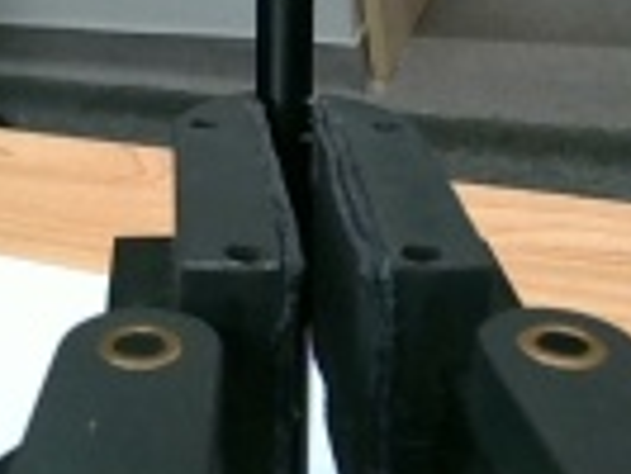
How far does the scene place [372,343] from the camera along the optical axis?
0.263ft

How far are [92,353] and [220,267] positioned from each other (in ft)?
0.040

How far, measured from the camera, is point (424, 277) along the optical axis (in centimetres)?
7.8

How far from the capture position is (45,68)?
5.592 feet

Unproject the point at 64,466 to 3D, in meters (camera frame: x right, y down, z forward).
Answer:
(-0.015, 0.013, 0.061)

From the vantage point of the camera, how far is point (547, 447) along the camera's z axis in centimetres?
6.5

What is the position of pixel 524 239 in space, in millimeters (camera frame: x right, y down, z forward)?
(71, 0, 371)

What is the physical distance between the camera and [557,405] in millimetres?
69

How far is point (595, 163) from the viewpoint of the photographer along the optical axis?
1379 mm

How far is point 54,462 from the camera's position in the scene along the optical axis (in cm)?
6.1

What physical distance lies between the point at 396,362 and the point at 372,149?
2.4 cm

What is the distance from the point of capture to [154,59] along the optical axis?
5.353 feet

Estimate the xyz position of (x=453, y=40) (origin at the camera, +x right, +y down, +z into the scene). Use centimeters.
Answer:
(21.5, -31.4, 164.7)

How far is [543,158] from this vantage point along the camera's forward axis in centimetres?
139.4
